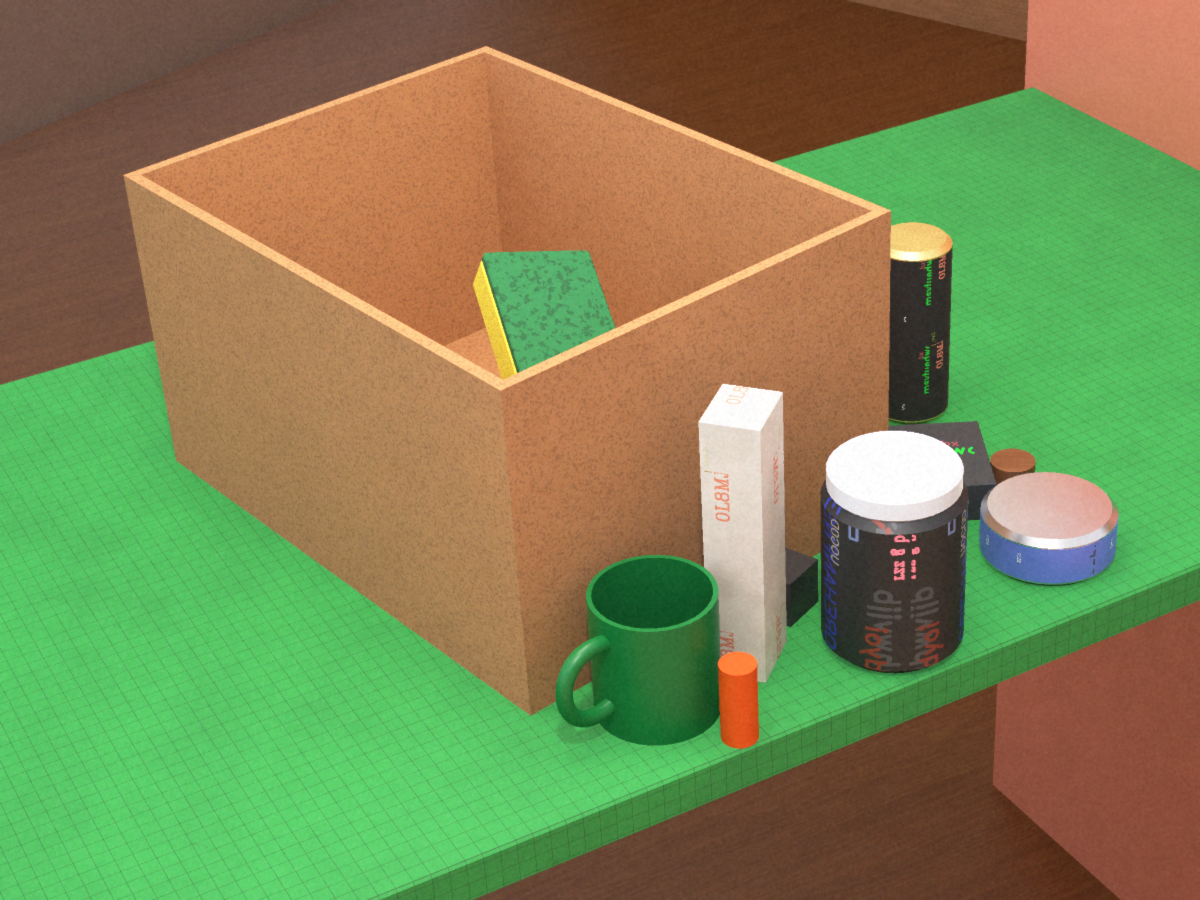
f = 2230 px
> i need the depth for point column 779, row 832
Approx. 2.45 m.
> Next, the distance between the mug @ column 648, row 665 and point column 1109, row 502.
Approx. 0.34 m.
> the depth at the box @ column 746, row 519?
Approx. 1.26 m.
> The can @ column 919, row 322 and the mug @ column 648, row 665: which one is nearer to the camera?
The mug.
> What depth would a depth sensor at the camera report for point column 566, row 696?
Approx. 1.24 m.
